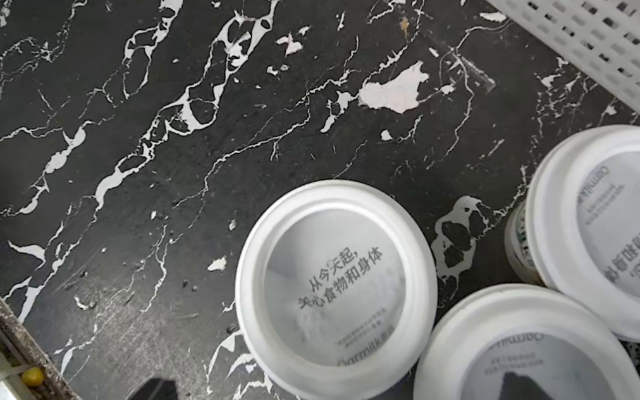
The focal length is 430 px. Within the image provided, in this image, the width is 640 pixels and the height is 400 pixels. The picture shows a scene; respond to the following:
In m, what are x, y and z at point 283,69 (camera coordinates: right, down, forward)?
(-0.021, -0.072, 0.244)

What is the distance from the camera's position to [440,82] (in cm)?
23.5

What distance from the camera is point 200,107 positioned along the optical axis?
243mm

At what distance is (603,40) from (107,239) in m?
0.263

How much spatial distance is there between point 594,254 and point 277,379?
11.7 centimetres

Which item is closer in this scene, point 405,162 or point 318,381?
point 318,381

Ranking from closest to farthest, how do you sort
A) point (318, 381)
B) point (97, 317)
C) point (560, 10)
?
point (318, 381) < point (560, 10) < point (97, 317)

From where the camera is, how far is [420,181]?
22.7cm

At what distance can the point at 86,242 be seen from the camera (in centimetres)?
23.5

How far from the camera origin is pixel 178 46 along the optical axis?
0.825 feet

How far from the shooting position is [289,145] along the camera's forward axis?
0.236 metres

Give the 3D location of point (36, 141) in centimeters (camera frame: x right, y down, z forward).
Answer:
(-16.0, -3.2, 24.7)

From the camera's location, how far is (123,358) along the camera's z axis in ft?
0.733

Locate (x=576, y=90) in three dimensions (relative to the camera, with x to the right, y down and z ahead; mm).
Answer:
(146, -58, 230)

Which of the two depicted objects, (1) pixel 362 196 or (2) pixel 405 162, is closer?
(1) pixel 362 196

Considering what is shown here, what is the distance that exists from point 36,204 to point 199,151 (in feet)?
0.299

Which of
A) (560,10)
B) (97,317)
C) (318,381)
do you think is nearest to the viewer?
(318,381)

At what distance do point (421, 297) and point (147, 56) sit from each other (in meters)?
0.205

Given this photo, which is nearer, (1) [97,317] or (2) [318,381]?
(2) [318,381]

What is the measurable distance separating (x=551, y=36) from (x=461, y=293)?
13.6 cm

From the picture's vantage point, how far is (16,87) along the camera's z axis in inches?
10.02

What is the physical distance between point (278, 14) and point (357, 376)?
0.195 m

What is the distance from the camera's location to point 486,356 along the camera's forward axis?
14.5 centimetres
